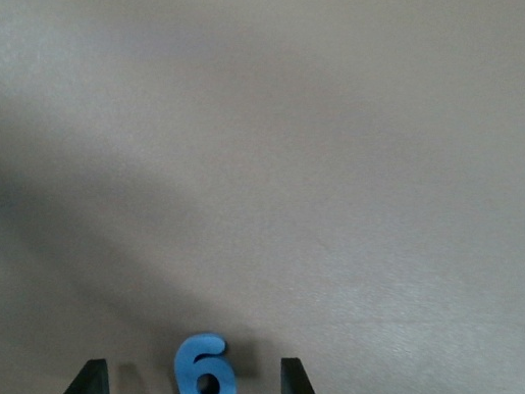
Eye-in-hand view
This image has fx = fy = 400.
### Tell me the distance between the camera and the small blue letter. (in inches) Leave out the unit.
6.7

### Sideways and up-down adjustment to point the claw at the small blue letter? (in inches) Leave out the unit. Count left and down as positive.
(-0.2, 0.2)

